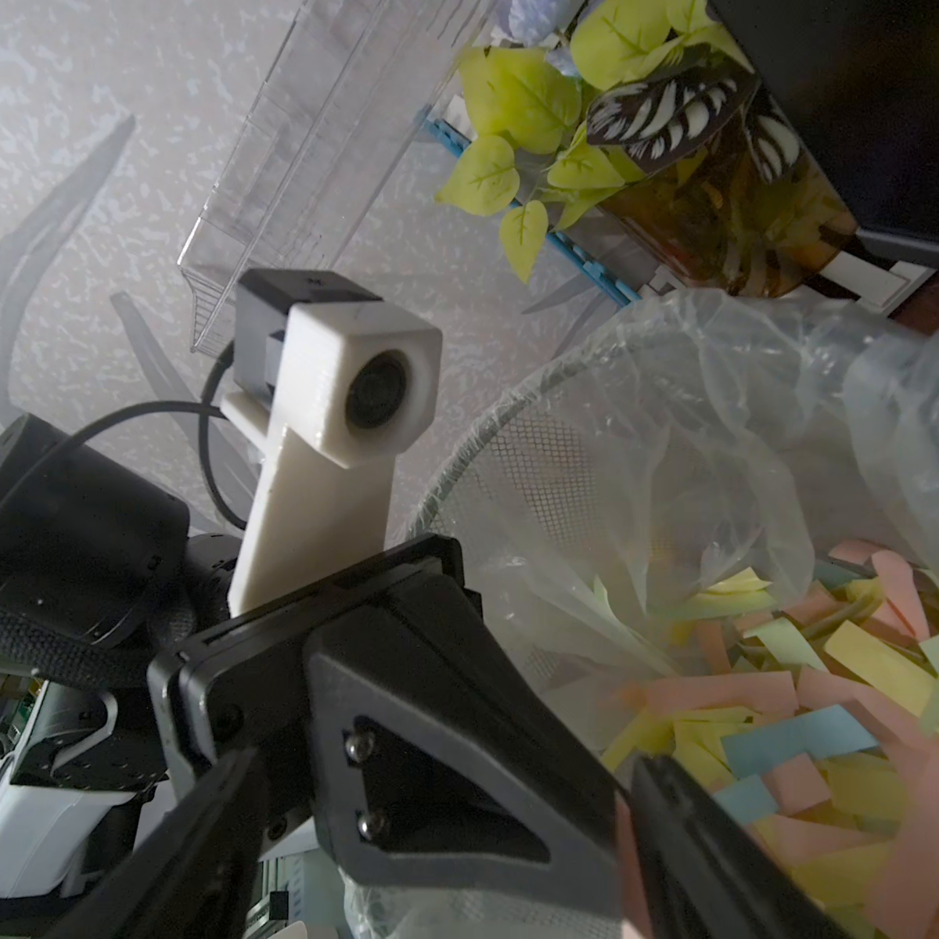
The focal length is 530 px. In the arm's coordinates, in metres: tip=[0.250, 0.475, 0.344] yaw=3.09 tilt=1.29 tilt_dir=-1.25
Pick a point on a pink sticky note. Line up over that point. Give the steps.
Pink sticky note: pixel (906, 891)
Going straight down, the gripper lands at: (516, 785)
Offset right in the image ≈ -0.008 m (as if seen from straight overhead; perspective puts the point's pixel right of the landing spot)
Offset up in the image ≈ -0.013 m
Image right, in the arm's axes = (cos(yaw), sin(yaw)) = (cos(3.09), sin(3.09)) = (-0.999, 0.052)
Image up, in the arm's axes = (-sin(yaw), cos(yaw)) = (-0.052, -0.999)
Move = offset right × image right + offset up × image up = -0.008 × (-0.999, 0.052) + (-0.013) × (-0.052, -0.999) = (0.009, 0.013) m
Target = tip + move = (0.250, 0.475) + (0.009, 0.013) = (0.259, 0.488) m
Length of the move = √(0.009² + 0.013²) = 0.016 m
Already lined up (within 0.02 m)? 0.016 < 0.02, so yes
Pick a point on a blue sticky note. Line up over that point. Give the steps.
Blue sticky note: pixel (822, 735)
Going straight down, the gripper lands at: (516, 785)
Offset right in the image ≈ -0.018 m (as if seen from straight overhead; perspective puts the point's pixel right of the landing spot)
Offset up in the image ≈ 0.044 m
Image right, in the arm's axes = (cos(yaw), sin(yaw)) = (cos(3.09), sin(3.09)) = (-0.999, 0.052)
Image up, in the arm's axes = (-sin(yaw), cos(yaw)) = (-0.052, -0.999)
Move = offset right × image right + offset up × image up = -0.018 × (-0.999, 0.052) + 0.044 × (-0.052, -0.999) = (0.016, -0.045) m
Target = tip + move = (0.250, 0.475) + (0.016, -0.045) = (0.266, 0.430) m
Length of the move = √(0.016² + (-0.045)²) = 0.048 m
Already lined up (within 0.02 m)? 0.048 ≥ 0.02, so no
